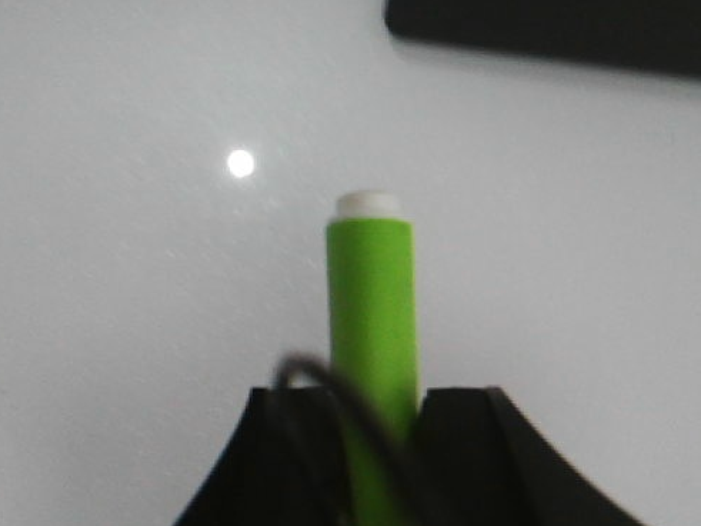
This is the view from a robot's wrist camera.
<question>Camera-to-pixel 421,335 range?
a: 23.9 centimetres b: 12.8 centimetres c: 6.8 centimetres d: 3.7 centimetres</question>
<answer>a</answer>
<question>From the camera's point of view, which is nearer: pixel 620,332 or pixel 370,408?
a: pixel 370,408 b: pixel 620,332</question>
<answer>a</answer>
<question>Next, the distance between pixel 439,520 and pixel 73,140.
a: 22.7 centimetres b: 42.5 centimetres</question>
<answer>a</answer>
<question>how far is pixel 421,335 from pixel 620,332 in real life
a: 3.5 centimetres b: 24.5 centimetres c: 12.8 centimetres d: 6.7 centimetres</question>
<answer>d</answer>
